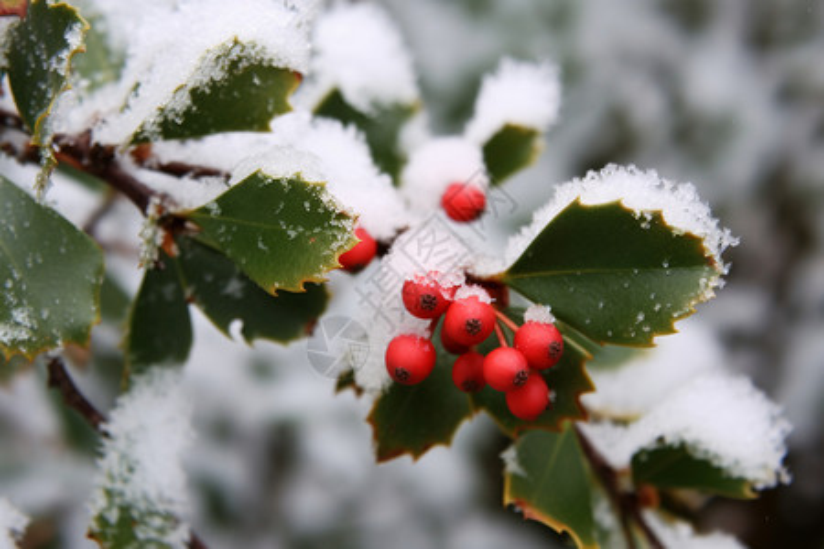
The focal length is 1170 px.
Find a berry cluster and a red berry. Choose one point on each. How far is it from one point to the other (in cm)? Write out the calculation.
Berry cluster: at (466, 341), depth: about 21.9 cm
Red berry: at (411, 359), depth: about 22.4 cm
Difference in the image plane: about 1.1 cm
Depth difference = 22.4 - 21.9 = 0.5 cm
Total distance = sqrt(difference in the image plane^2 + depth difference^2) = sqrt(1.1^2 + 0.5^2) = 1.2 cm
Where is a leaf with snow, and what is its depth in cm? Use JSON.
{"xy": [619, 255], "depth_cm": 22.3}
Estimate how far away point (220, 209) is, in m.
0.227
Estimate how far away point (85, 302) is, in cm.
23.2
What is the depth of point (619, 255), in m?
0.223
